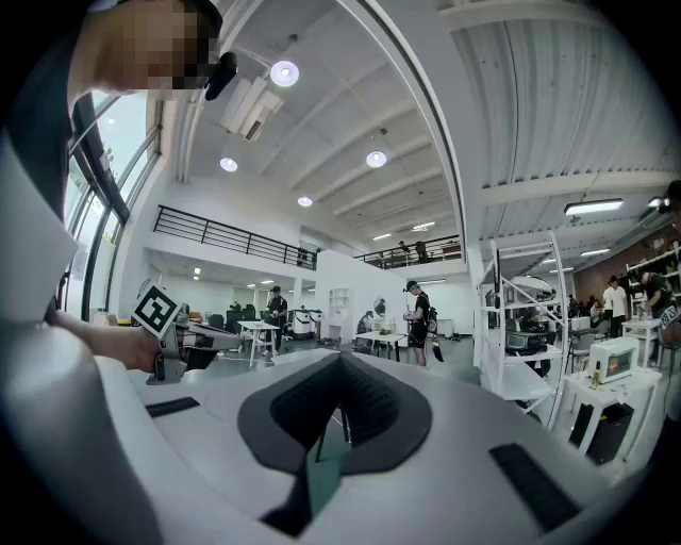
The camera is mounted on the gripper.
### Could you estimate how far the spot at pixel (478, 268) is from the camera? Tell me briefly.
8.3 feet.

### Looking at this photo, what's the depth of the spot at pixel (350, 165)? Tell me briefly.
Around 17.2 feet.

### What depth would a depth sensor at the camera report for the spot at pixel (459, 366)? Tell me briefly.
Looks like 8.2 feet.

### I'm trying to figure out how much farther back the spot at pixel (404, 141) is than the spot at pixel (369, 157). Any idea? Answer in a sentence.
My estimate is 1.9 feet.

